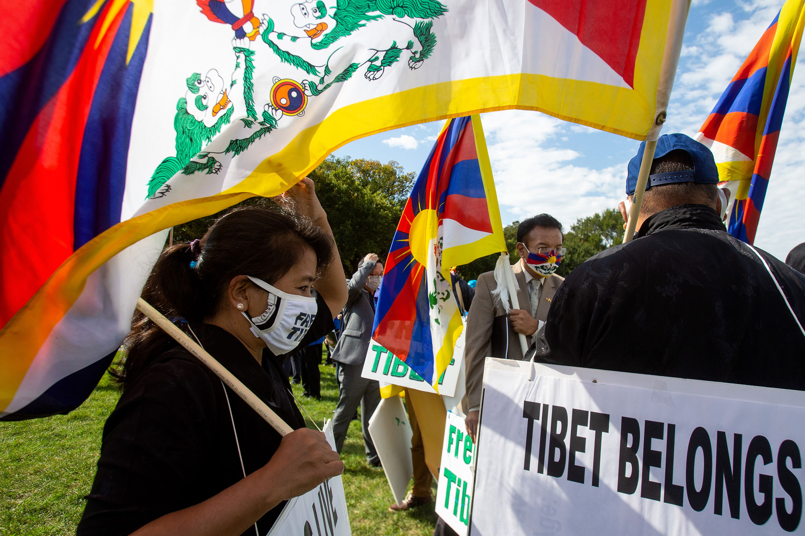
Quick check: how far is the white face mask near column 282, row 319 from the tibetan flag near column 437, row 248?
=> Roughly 88.4cm.
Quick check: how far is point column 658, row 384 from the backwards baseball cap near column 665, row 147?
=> Roughly 51.5cm.
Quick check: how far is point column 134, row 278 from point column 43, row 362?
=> Roughly 19.3cm.
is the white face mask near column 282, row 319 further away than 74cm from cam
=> Yep.
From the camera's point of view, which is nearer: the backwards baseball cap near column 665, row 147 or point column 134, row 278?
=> Point column 134, row 278.
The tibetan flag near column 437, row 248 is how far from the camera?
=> Roughly 195.6cm.
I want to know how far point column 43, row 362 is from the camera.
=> Roughly 91.8cm.
